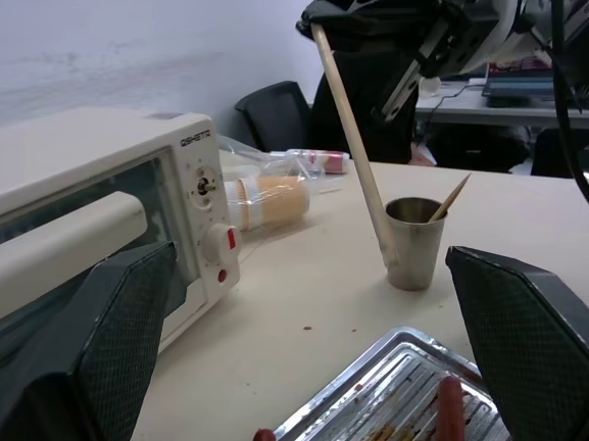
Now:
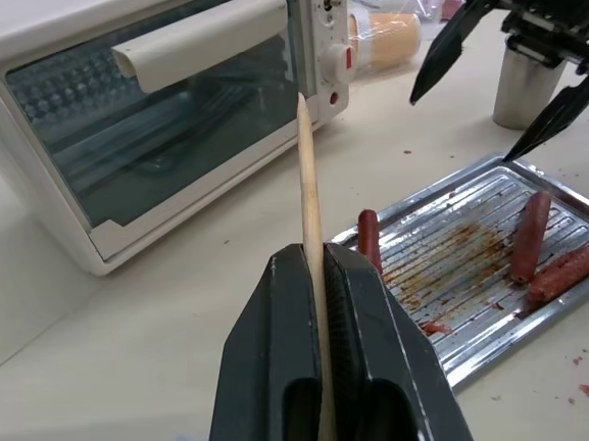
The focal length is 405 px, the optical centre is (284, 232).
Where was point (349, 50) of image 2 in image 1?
[231, 230]
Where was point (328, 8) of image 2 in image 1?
[203, 192]
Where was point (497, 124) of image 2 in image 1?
[393, 285]
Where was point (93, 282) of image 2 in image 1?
out of view
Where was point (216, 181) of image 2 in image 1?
hidden
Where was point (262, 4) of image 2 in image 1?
[108, 216]
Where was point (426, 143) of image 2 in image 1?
[325, 314]
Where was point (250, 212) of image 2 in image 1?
hidden
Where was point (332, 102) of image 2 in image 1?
[220, 280]
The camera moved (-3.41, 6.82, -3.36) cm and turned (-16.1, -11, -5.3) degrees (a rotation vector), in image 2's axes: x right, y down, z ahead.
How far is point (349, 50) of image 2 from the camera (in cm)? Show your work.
In image 1: (231, 230)
Lens distortion: small
With the camera's turn undone = (231, 230) rotated by (16.1, 11, 5.3) degrees = (315, 112)
Shift in y = 112 - 50 = 62 px
Pixels from centre = 112 - 232 = -120 px
Depth = (focal length * move down - pixels from centre * move ahead) / shift = (405 * 6.82 - (-120) * (-3.36)) / 62 = (2762.1 - 403.2) / 62 = 2358.9 / 62 = 38.0 cm
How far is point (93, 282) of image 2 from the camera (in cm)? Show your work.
In image 1: out of view, so can't triangulate
Depth: about 33.4 cm
